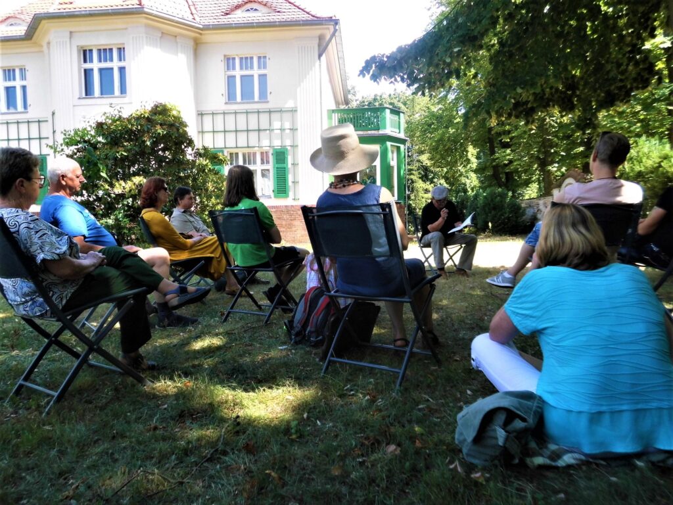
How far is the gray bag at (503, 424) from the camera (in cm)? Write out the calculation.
Edge pixels: (455, 428), (541, 428)
Real size ~ 34.1 cm
Size in the image = 541 - 455 = 86 px
Focal length ~ 530 px
Distance = focal length * real size / size in the image = 530 * 34.1 / 86 = 210.2 cm
